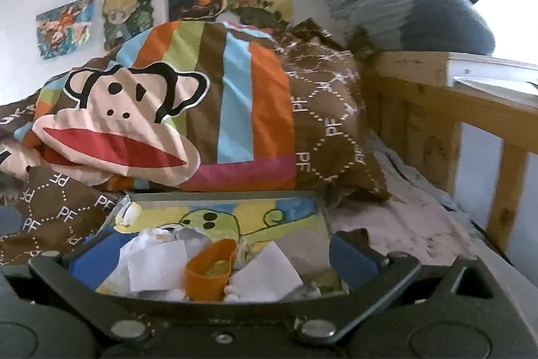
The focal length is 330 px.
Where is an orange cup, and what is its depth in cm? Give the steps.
Pixel: (209, 271)
Opposite edges: (185, 264), (230, 274)
Size in the image = √((230 − 185)² + (274 − 264)²) = 46 px
Physical size ≈ 6.0 cm
Distance = focal length × physical size ÷ size in the image = 330 × 6.0 ÷ 46 = 43.0 cm
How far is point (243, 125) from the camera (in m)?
0.63
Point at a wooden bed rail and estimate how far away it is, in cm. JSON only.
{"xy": [488, 113], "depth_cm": 42.8}
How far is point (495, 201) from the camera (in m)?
0.42
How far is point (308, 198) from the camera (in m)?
0.61
